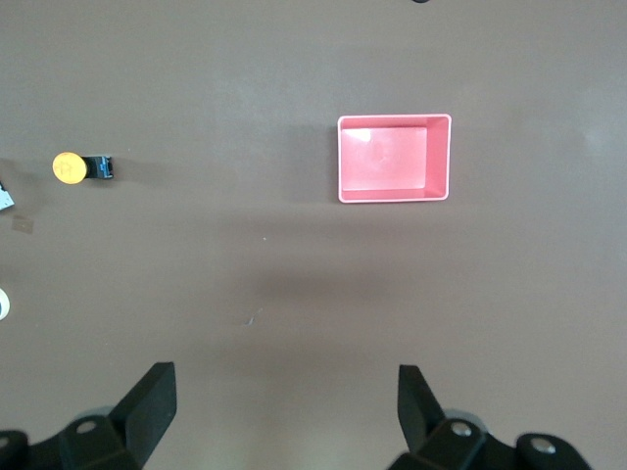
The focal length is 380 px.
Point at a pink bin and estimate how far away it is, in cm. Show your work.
Pixel: (393, 156)
Edges: (339, 159), (449, 157)
Size in the image = √((449 − 339)² + (159 − 157)²) = 110 px
True size ≈ 15.0 cm
Distance from the camera = focal length × true size ÷ size in the image = 380 × 15.0 ÷ 110 = 51.8 cm
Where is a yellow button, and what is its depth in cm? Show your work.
Pixel: (69, 165)
Edges: (53, 167), (86, 167)
Size in the image = 86 − 53 = 33 px
True size ≈ 4.0 cm
Distance from the camera = focal length × true size ÷ size in the image = 380 × 4.0 ÷ 33 = 46.1 cm
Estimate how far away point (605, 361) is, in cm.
63.1
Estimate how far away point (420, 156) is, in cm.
55.0
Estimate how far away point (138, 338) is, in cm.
59.2
